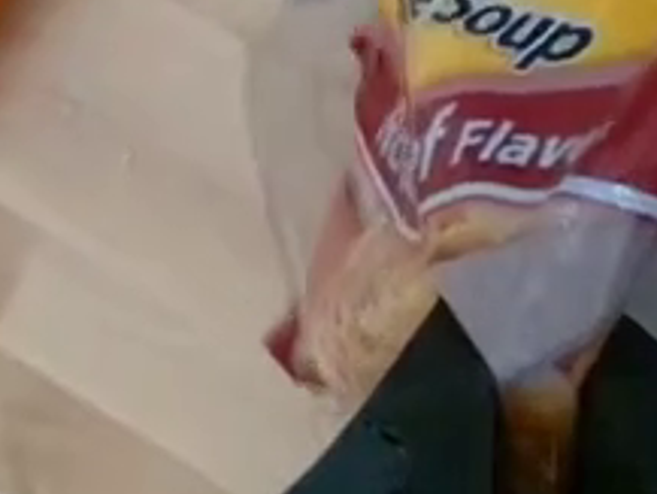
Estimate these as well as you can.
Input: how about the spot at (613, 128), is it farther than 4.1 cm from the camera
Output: Yes.
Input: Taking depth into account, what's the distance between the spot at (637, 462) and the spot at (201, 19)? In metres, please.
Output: 0.289 m.
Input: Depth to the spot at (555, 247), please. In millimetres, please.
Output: 83 mm.
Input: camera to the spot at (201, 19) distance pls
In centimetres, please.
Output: 33.4 cm.
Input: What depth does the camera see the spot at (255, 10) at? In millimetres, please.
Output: 328 mm.
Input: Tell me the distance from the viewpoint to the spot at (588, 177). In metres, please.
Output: 0.082 m.
